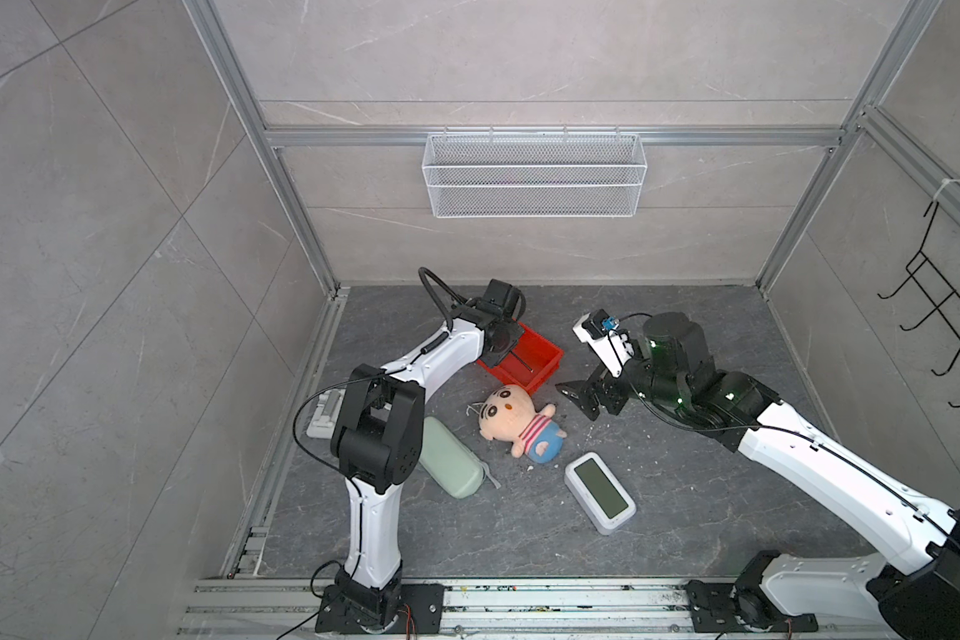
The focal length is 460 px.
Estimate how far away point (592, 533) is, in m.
0.828
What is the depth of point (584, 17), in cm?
78.6
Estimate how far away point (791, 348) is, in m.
1.166
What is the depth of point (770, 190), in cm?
106.4
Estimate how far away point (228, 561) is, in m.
0.848
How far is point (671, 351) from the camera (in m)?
0.549
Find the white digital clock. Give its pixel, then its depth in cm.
(609, 506), 81.7 cm
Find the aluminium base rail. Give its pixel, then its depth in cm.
(232, 625), 74.0 cm
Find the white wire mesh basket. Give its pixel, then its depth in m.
(588, 180), 0.904 m
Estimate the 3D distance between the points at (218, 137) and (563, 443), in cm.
86.4
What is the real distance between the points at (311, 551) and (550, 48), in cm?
99.7
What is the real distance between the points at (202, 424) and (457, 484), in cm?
45.5
